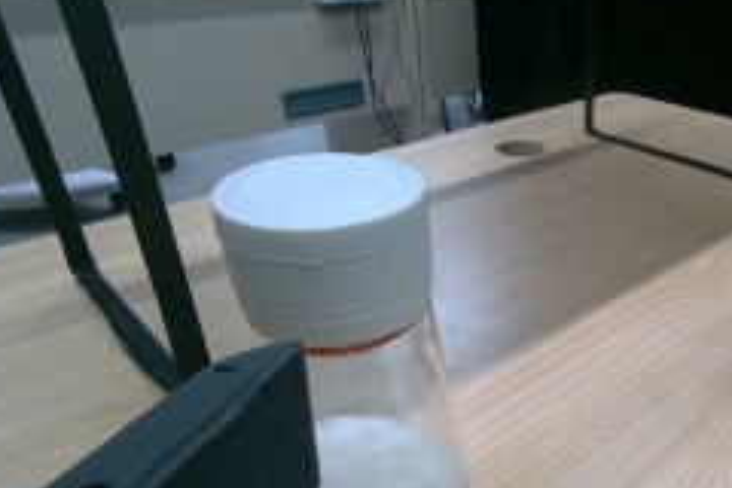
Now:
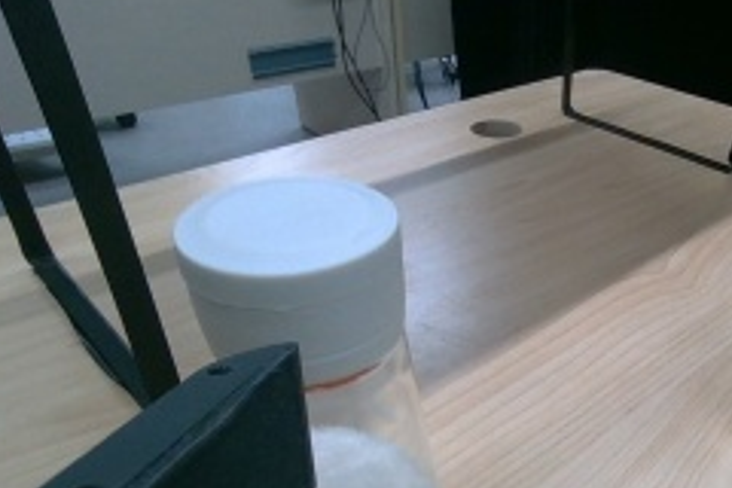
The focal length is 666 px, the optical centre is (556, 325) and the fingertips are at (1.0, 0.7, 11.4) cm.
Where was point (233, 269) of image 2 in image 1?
[266, 224]
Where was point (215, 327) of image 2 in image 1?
[246, 284]
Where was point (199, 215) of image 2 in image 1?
[236, 180]
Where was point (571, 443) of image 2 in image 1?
[598, 434]
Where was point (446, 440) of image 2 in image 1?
[474, 431]
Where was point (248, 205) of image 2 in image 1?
[283, 173]
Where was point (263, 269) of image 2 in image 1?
[296, 225]
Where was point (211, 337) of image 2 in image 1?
[245, 297]
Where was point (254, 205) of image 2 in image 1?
[289, 173]
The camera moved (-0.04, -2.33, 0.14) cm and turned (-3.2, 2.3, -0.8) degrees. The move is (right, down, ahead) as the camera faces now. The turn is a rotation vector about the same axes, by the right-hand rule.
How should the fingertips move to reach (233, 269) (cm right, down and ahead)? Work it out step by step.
In image 1: (266, 224)
Lens distortion: small
Without the rotation = (266, 224) rotated by (3.2, -2.3, 0.8) degrees = (232, 179)
Disparity in y = 179 - 269 = -90 px
Pixels from centre = 179 - 325 = -146 px
Depth = (focal length * move down - pixels from centre * move ahead) / disparity = (666 * (-2.33) - (-146) * 0.14) / (-90) = (-1551.78 - (-20.44)) / (-90) = -1531.34 / (-90) = 17.0 cm
Right of the camera = (x - centre x) * depth / focal length = (233 - 556) * 17.0 / 666 = -8.2 cm
Down from the camera = (y - centre y) * depth / focal length = (269 - 325) * 17.0 / 666 = -1.4 cm
Offset = (right, down, depth) - fingertips = (-8.2, -1.4, 17.0) - (1.0, 0.7, 11.4) = (-9.2, -2.1, 5.6) cm
Between the fingers? no
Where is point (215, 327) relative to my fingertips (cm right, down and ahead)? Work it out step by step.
In image 1: (246, 284)
Lens distortion: small
Without the rotation = (246, 284) rotated by (3.2, -2.3, 0.8) degrees = (212, 241)
Disparity in y = 241 - 327 = -86 px
Pixels from centre = 241 - 325 = -84 px
Depth = (focal length * move down - pixels from centre * move ahead) / disparity = (666 * (-2.33) - (-84) * 0.14) / (-86) = (-1551.78 - (-11.76)) / (-86) = -1540.02 / (-86) = 17.9 cm
Right of the camera = (x - centre x) * depth / focal length = (215 - 556) * 17.9 / 666 = -9.2 cm
Down from the camera = (y - centre y) * depth / focal length = (327 - 325) * 17.9 / 666 = 0.1 cm
Offset = (right, down, depth) - fingertips = (-9.2, 0.1, 17.9) - (1.0, 0.7, 11.4) = (-10.2, -0.6, 6.5) cm
Between the fingers? no
